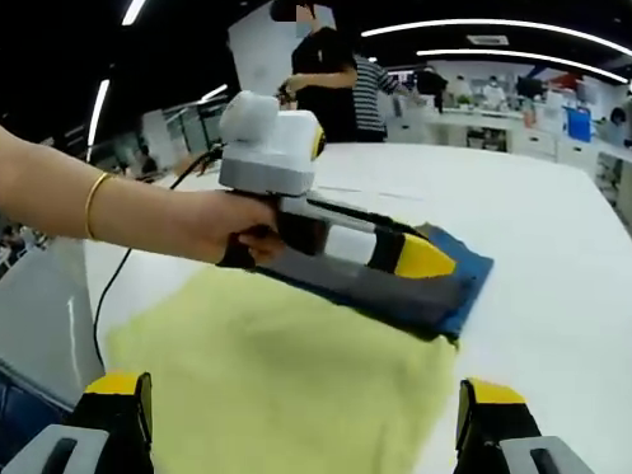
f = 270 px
### How far from the camera would you say the garment at [299, 374] is? Use metres.
~0.205 m

### Any idea how far the spot at pixel [262, 66] is from the garment at [299, 374]? Use metres.
~3.439 m

### Range to the spot at pixel [83, 259]? Use metres.
~0.575 m

### The spot at pixel [412, 54]: less than 2 m from camera?
no

### need distance the spot at pixel [83, 259] to the spot at pixel [468, 73]
Use metres.
~6.690 m

### What's the depth of the spot at pixel [468, 73] in this frame? Use metres.
~4.415 m

### Camera distance of the spot at pixel [291, 262]? Use metres.
~0.357 m

